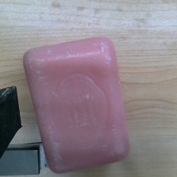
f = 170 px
### Would you say the pink soap bar at x=77, y=105 sits under 7 in away from the camera?
yes

### Which is nearest the camera out of point x=92, y=40 and the wooden table at x=163, y=42? Use a full sentence.
From the camera's viewpoint, the closer of point x=92, y=40 and the wooden table at x=163, y=42 is point x=92, y=40.

### Estimate depth: point x=21, y=8. No need to be exact. Use a full sentence.
Measured from the camera, point x=21, y=8 is 5 in away.

### As seen in the photo, which lies farther from the camera: point x=105, y=78 or point x=140, y=59? Use a full sentence.
From the camera's viewpoint, the farther of point x=105, y=78 and point x=140, y=59 is point x=140, y=59.

### Is point x=110, y=22 located more distant from the camera compared to point x=47, y=130?
yes

### At what distance from the camera does point x=33, y=120 appear? No need to be exact. Use a full sentence.
The depth of point x=33, y=120 is 5 in.

### I'm wondering how far the wooden table at x=163, y=42 is from the pink soap bar at x=77, y=105. No need to be exact. Use a full sentence.
The real-world distance between the pink soap bar at x=77, y=105 and the wooden table at x=163, y=42 is approximately 3 in.

